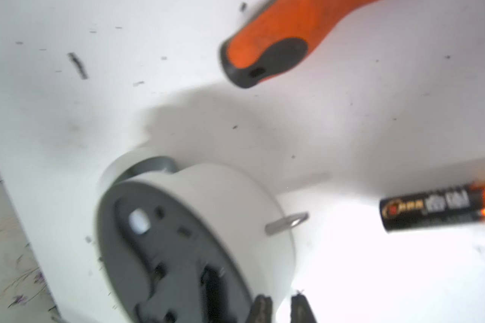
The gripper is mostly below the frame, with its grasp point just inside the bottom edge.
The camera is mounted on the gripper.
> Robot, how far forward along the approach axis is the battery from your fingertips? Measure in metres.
It's 0.015 m.
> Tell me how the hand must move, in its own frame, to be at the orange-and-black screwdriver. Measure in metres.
You'd move 0.015 m right, 0.093 m up and 0.039 m forward.
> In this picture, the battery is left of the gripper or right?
I'm going with right.
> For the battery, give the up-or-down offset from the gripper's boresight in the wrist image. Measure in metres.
0.034 m up.
